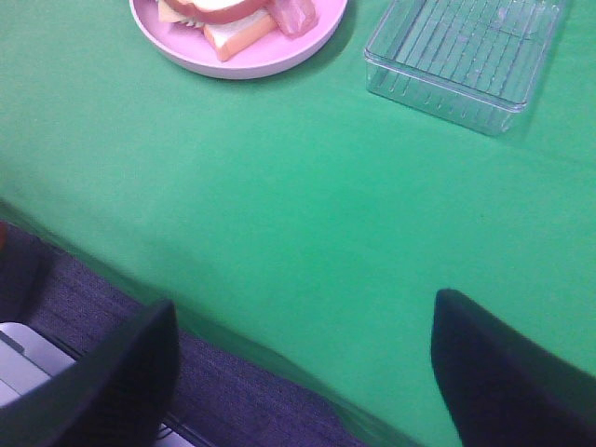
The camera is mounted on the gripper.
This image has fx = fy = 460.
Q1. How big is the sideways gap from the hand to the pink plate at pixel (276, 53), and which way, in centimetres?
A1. Left: 1.3 centimetres.

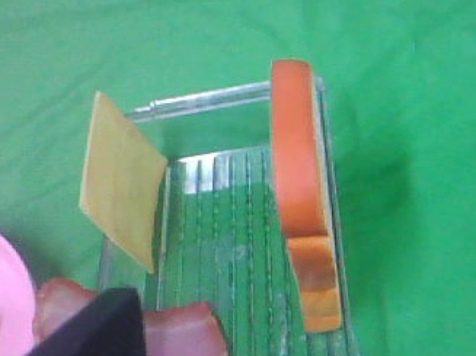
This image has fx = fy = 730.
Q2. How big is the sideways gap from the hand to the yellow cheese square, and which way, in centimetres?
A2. Left: 12.0 centimetres.

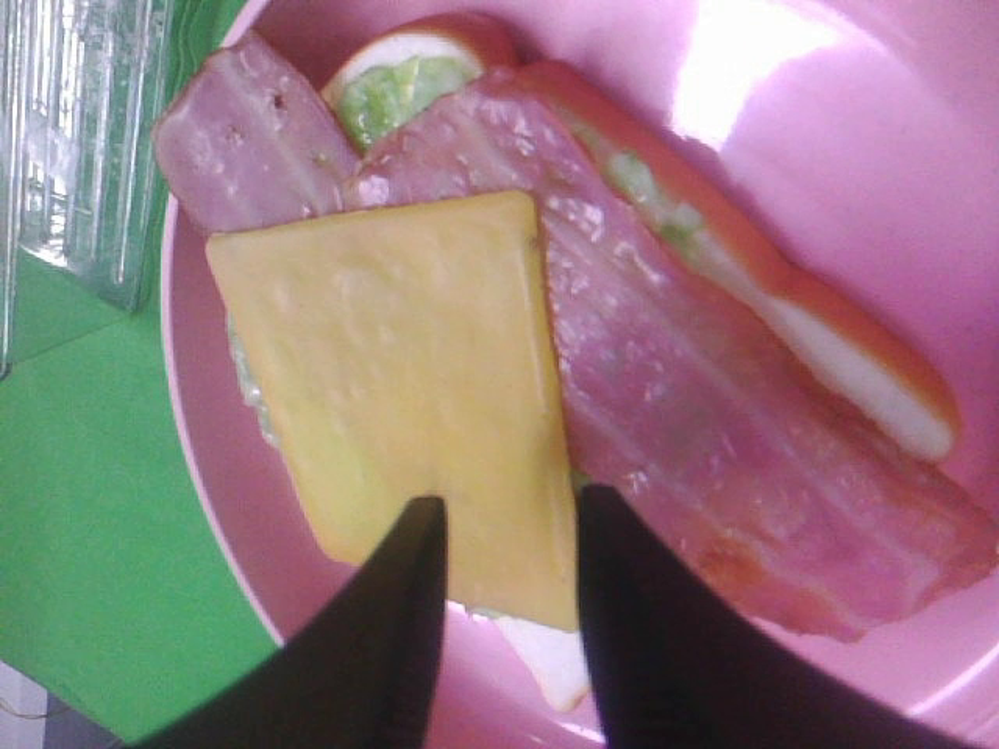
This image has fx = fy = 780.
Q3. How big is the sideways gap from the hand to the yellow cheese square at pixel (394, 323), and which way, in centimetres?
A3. Left: 2.0 centimetres.

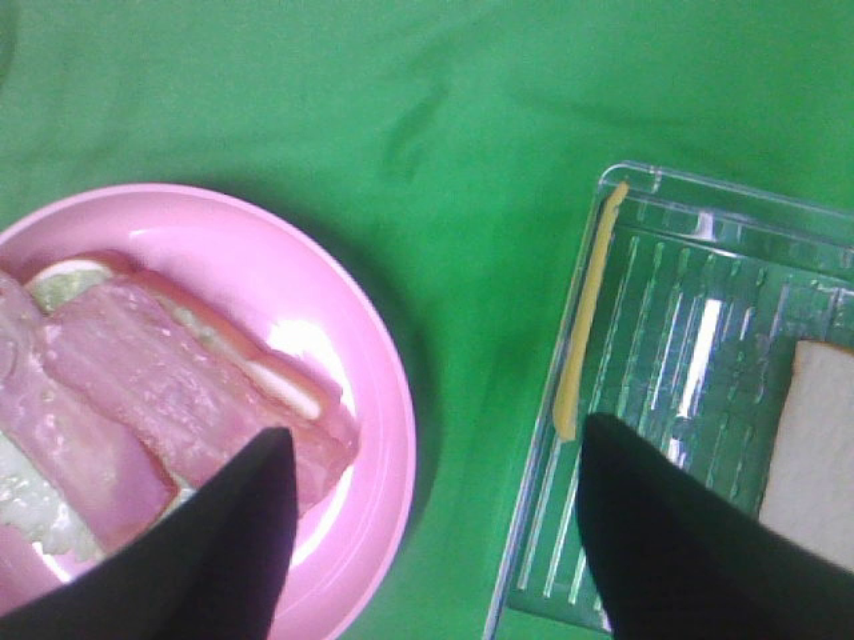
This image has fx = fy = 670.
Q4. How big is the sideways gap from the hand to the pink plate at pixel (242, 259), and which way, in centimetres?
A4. Left: 7.7 centimetres.

